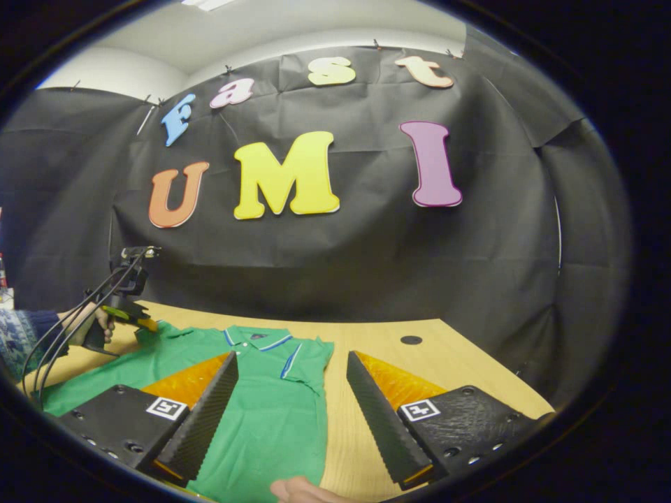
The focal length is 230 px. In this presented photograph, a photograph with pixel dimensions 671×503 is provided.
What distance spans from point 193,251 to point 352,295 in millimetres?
565

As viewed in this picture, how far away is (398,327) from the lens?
22.62 inches

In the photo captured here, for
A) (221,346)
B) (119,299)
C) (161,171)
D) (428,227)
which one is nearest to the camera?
(119,299)

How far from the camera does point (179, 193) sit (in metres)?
0.69

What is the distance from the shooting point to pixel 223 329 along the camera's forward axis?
50.8 centimetres

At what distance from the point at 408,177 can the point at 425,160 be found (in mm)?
86

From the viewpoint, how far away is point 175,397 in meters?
0.06

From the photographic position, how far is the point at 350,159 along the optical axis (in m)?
0.63

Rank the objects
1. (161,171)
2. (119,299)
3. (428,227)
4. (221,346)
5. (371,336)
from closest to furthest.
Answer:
(119,299)
(221,346)
(371,336)
(428,227)
(161,171)

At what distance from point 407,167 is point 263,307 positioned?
66.3cm

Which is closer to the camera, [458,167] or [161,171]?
[458,167]

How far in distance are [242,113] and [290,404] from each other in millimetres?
1041

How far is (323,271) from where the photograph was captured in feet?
2.10

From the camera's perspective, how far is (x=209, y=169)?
693 mm

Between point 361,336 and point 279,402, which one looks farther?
point 361,336

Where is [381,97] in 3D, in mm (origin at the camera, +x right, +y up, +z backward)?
(200, 621, -604)

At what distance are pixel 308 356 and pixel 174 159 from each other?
3.318ft

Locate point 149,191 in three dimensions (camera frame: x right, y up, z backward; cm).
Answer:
(-80.1, 31.7, -69.2)

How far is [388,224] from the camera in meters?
0.61

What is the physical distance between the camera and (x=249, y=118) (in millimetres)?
677

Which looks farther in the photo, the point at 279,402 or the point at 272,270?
the point at 272,270

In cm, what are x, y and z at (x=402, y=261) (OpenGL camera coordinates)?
(19.3, -3.1, -61.4)

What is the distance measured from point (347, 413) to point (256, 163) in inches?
31.34
